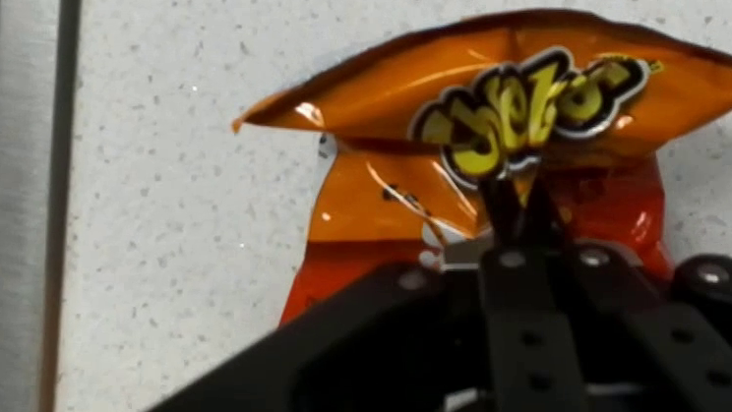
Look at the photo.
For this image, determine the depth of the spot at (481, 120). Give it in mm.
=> 144
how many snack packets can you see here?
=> there's just one packet.
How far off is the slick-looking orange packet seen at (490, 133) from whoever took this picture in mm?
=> 145
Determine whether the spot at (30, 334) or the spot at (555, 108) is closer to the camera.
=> spot at (555, 108)
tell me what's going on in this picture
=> a black robotic gripper is reaching over a shiny, crumpled orange and red packet with bubbly yellow lettering. the packet is lying on a pale speckled surface, and there's a grey strip with a dark edge along the left side.
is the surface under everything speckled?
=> yes, it's pale with small grey flecks
